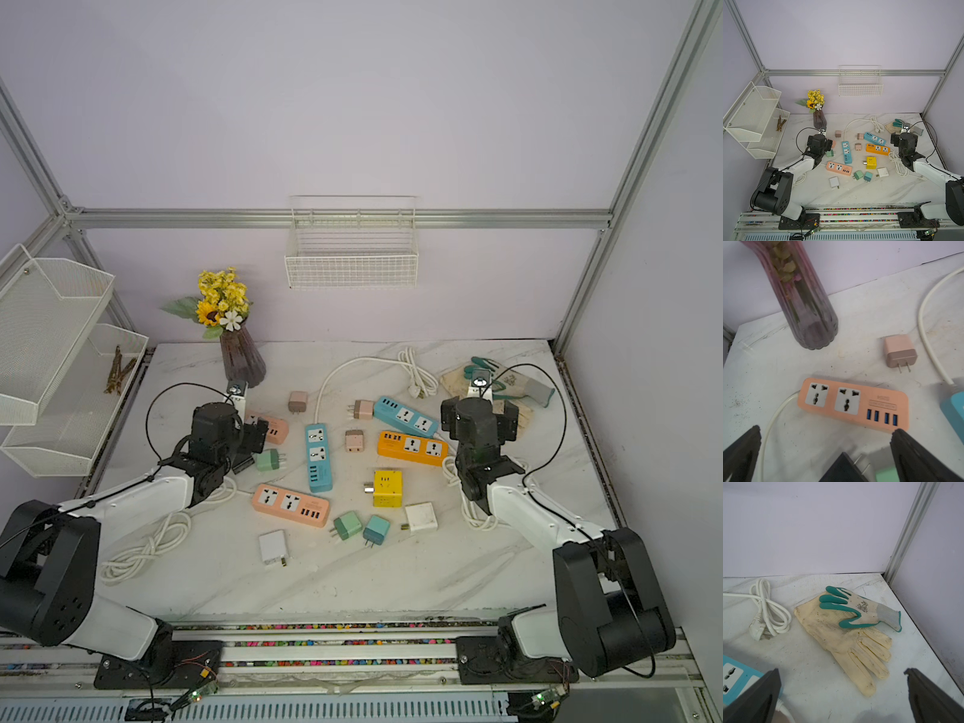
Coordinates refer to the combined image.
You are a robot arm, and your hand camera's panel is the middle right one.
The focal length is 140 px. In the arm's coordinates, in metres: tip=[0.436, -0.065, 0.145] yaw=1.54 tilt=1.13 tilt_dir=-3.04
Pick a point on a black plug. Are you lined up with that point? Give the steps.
Black plug: pixel (843, 469)
Where the gripper would land, going straight down: (853, 451)
Gap right in the picture ≈ -0.010 m
Gap up in the picture ≈ -0.018 m
Picture right, in the arm's axes = (cos(yaw), sin(yaw)) = (cos(1.54), sin(1.54)) = (0.031, 1.000)
Picture up, in the arm's axes = (-sin(yaw), cos(yaw)) = (-1.000, 0.031)
Move = gap right · picture right + gap up · picture up = -0.010 · (0.031, 1.000) + (-0.018) · (-1.000, 0.031) = (0.018, -0.011) m
Goal = tip + move = (0.436, -0.065) + (0.018, -0.011) = (0.454, -0.076) m
Length of the move = √(0.018² + (-0.011)²) = 0.021 m
Lined up (within 0.02 m)? 0.021 ≥ 0.02, so no
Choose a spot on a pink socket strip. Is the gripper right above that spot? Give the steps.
Pink socket strip: pixel (853, 405)
Where the gripper would land, going straight down: (853, 451)
Gap right in the picture ≈ 0.010 m
Gap up in the picture ≈ 0.049 m
Picture right, in the arm's axes = (cos(yaw), sin(yaw)) = (cos(1.54), sin(1.54)) = (0.031, 1.000)
Picture up, in the arm's axes = (-sin(yaw), cos(yaw)) = (-1.000, 0.031)
Move = gap right · picture right + gap up · picture up = 0.010 · (0.031, 1.000) + 0.049 · (-1.000, 0.031) = (-0.049, 0.012) m
Goal = tip + move = (0.436, -0.065) + (-0.049, 0.012) = (0.387, -0.053) m
Length of the move = √((-0.049)² + 0.012²) = 0.050 m
Lined up (within 0.02 m)? 0.050 ≥ 0.02, so no
